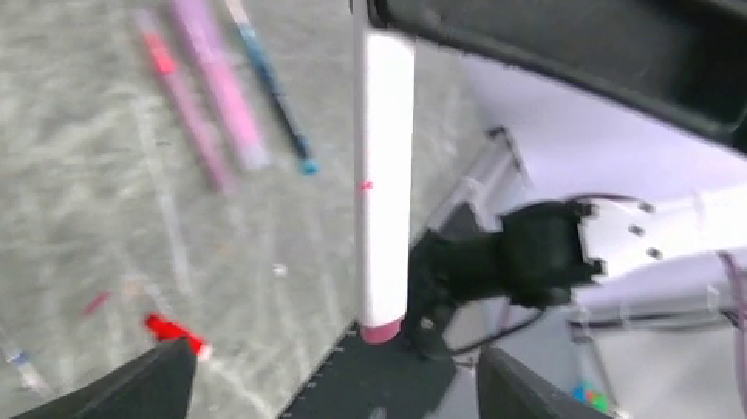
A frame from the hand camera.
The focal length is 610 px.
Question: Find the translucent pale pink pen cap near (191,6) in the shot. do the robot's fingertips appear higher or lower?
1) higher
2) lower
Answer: 2

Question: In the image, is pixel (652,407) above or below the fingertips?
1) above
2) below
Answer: 2

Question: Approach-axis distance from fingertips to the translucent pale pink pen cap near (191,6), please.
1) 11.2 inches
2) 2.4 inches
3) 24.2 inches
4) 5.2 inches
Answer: 1

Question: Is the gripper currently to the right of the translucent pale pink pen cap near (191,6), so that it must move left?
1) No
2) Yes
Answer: 2

